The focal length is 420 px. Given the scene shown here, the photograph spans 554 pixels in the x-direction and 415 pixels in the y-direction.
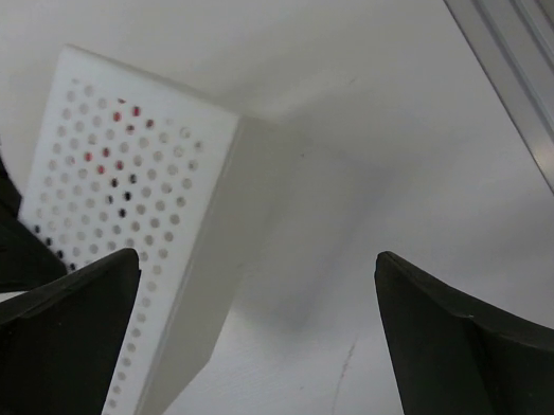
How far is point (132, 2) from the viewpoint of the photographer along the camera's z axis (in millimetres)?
491

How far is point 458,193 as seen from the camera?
0.384m

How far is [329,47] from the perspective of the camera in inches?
16.88

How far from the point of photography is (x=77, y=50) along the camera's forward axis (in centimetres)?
19.5

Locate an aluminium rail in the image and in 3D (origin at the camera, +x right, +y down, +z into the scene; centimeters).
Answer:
[526, 74], at (23.0, -12.2, 38.1)

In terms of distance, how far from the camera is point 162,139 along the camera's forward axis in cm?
18.7

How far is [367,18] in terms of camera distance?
42.3 cm

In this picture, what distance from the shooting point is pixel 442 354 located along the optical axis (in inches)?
3.61

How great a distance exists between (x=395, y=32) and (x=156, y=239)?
0.339m

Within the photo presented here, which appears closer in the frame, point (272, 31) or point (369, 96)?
point (369, 96)

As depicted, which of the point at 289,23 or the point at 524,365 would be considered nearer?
the point at 524,365

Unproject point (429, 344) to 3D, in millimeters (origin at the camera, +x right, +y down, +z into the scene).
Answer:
(36, 33, 99)

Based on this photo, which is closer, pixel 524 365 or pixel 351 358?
pixel 524 365

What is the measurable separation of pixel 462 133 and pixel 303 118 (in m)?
0.153

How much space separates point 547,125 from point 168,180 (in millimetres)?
350

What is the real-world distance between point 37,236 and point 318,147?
0.274m

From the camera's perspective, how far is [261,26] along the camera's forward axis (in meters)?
0.450

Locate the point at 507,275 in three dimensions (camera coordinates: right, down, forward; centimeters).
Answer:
(20.4, 6.0, 36.7)

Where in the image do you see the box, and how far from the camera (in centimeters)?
(125, 200), 19.7 centimeters
